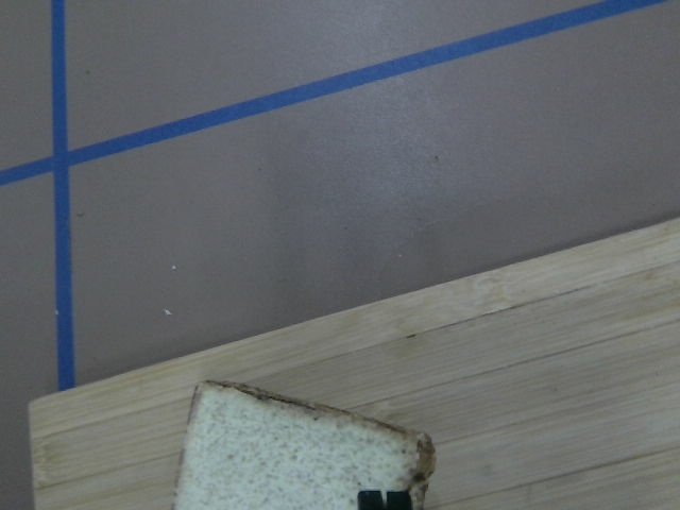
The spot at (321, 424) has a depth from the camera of 16 cm.
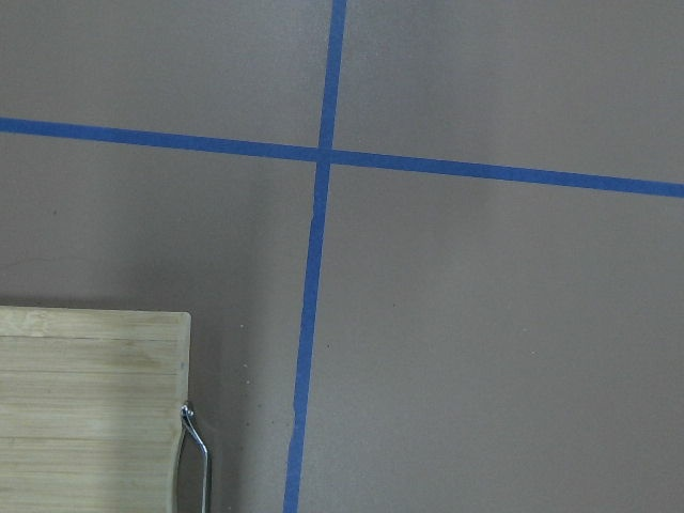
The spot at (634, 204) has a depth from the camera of 37 cm.
